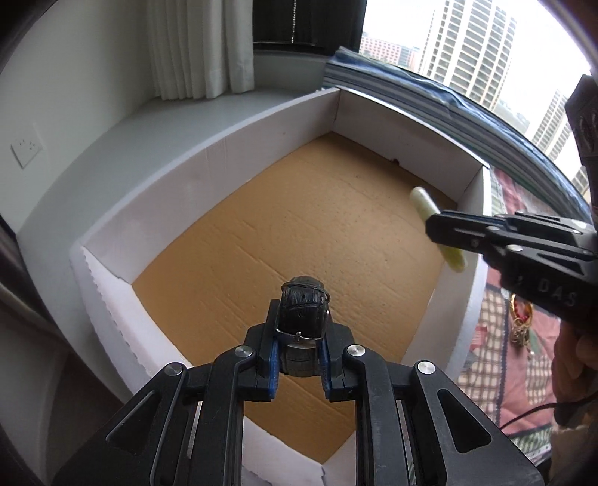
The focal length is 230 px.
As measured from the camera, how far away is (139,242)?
8.39 inches

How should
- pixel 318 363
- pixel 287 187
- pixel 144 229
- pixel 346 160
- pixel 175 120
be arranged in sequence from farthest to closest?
pixel 175 120
pixel 346 160
pixel 287 187
pixel 144 229
pixel 318 363

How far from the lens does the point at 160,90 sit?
529 millimetres

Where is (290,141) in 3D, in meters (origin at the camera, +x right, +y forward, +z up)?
(-0.010, 0.350, 0.174)

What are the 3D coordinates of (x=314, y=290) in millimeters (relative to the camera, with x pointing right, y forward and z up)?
(7, 90, -17)

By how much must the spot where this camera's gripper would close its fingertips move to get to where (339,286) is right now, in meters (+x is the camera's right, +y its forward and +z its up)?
(0.047, 0.116, -0.008)

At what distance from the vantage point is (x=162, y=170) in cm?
19.9

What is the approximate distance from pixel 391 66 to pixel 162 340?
774 mm

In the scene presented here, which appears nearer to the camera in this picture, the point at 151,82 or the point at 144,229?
the point at 144,229

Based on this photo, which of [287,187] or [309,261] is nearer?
[309,261]

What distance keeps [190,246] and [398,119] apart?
381 mm

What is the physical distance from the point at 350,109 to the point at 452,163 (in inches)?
8.20

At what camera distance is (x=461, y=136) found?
0.460 m

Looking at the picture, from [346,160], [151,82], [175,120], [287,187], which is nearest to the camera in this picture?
[287,187]

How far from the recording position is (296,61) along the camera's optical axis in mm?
499

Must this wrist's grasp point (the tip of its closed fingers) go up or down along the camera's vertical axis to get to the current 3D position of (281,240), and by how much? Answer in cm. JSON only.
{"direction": "up", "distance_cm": 4.3}

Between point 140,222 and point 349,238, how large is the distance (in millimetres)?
246

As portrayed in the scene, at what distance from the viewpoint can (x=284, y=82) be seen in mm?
557

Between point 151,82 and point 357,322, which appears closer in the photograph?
point 357,322

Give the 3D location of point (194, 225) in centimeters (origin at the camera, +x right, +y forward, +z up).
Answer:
(-13.3, 27.8, 2.9)

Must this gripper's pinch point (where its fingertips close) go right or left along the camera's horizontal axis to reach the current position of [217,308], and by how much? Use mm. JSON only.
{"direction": "left", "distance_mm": 82}

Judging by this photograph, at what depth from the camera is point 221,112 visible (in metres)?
0.485

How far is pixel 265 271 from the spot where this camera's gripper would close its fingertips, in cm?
12.6

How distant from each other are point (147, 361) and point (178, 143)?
0.436 m

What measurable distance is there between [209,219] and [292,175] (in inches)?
5.53

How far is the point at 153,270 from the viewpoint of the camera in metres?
0.240

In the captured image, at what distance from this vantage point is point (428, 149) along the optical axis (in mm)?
324
